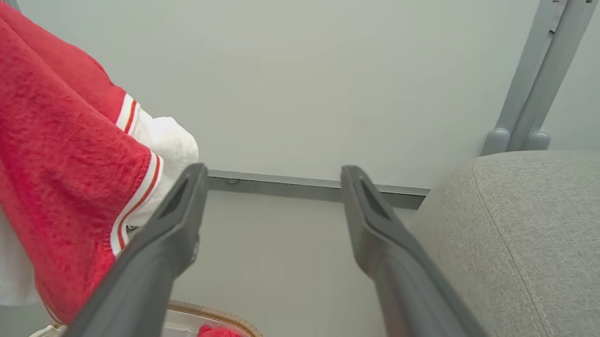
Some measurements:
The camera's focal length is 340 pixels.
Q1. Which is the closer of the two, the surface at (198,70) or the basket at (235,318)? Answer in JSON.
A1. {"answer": "basket at (235,318)"}

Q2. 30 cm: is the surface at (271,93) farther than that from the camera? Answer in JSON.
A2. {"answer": true}

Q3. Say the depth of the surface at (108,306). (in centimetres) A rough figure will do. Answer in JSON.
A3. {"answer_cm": 6}

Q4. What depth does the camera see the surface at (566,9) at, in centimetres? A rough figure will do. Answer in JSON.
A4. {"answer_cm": 53}

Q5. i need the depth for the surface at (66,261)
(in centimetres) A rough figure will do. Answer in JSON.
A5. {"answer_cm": 18}

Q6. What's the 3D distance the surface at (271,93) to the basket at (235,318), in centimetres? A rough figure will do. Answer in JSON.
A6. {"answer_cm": 41}

